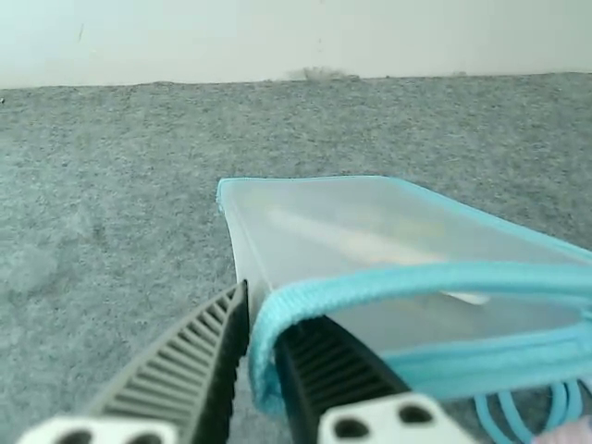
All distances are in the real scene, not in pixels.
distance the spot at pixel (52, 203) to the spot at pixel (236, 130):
5.4in
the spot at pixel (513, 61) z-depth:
15.9in
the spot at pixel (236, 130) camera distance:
12.9in
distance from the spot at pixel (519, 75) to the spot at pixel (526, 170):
5.2in
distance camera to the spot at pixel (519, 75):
14.6in
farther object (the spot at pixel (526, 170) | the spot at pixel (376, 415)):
the spot at pixel (526, 170)
